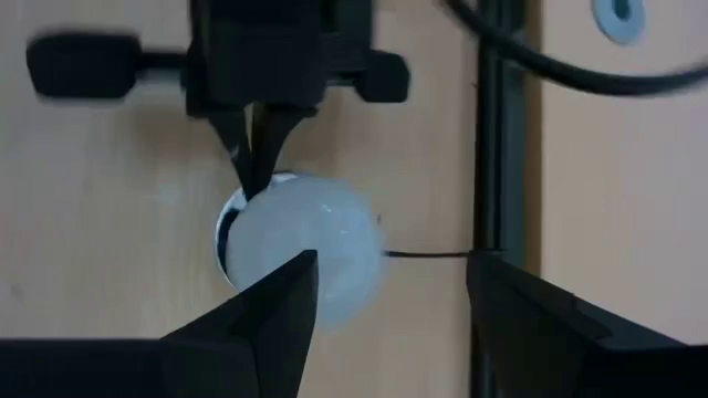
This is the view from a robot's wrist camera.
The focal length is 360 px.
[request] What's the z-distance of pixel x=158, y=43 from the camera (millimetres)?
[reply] 240 millimetres from the camera.
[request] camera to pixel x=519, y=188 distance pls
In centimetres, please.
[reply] 32.1 centimetres, roughly.
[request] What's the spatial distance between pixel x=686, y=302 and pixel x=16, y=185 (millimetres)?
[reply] It comes to 582 millimetres.
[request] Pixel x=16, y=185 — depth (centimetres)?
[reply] 21.4 centimetres or so.
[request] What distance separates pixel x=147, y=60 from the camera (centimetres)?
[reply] The depth is 16.6 centimetres.
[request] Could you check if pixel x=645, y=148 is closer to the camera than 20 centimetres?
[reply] No
